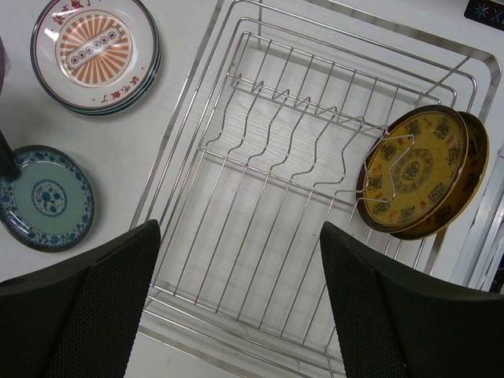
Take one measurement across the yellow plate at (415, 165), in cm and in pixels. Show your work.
Real span ≈ 14.7 cm
Edges: (373, 229), (451, 109)
Apparent span = √((451 - 373)² + (229 - 109)²) = 143 px
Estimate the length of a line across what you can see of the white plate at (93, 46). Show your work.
Real span ≈ 17.4 cm
Edges: (32, 54), (155, 54)
Apparent span = 155 - 32 = 123 px
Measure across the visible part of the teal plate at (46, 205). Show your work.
Real span ≈ 14.7 cm
Edges: (47, 147), (47, 251)
Apparent span = 251 - 147 = 104 px
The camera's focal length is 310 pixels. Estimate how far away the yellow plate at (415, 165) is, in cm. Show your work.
Depth = focal length × real span / apparent span = 310 × 14.7 / 143 = 31.9 cm
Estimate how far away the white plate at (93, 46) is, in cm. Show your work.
Depth = focal length × real span / apparent span = 310 × 17.4 / 123 = 43.9 cm
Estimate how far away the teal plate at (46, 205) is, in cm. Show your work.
Depth = focal length × real span / apparent span = 310 × 14.7 / 104 = 43.8 cm
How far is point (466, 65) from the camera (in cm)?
42.0
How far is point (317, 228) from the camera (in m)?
0.42
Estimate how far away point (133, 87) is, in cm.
42.1
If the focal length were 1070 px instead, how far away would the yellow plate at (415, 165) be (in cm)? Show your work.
Depth = focal length × real span / apparent span = 1070 × 14.7 / 143 = 110.0 cm
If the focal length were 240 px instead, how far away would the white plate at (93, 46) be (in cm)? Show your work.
Depth = focal length × real span / apparent span = 240 × 17.4 / 123 = 34.0 cm
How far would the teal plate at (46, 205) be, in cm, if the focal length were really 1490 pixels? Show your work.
Depth = focal length × real span / apparent span = 1490 × 14.7 / 104 = 210.6 cm
